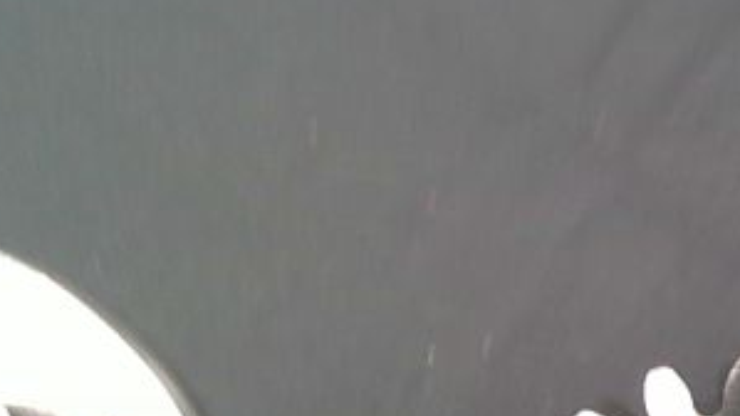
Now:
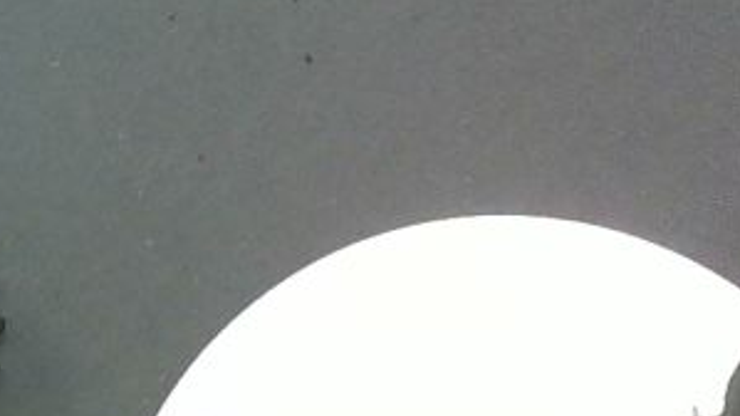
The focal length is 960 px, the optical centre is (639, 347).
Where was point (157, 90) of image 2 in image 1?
out of view
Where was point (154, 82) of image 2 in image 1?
out of view
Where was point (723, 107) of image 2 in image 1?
[5, 88]
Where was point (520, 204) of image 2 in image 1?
out of view
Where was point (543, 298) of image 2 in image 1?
out of view
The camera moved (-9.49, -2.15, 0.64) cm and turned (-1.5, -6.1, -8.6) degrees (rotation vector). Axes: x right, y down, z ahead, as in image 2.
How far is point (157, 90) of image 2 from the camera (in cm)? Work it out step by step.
In image 1: out of view, so can't triangulate
Estimated depth ~ 16.9 cm
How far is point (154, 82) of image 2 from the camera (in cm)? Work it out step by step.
In image 1: out of view, so can't triangulate
Estimated depth ~ 16.9 cm
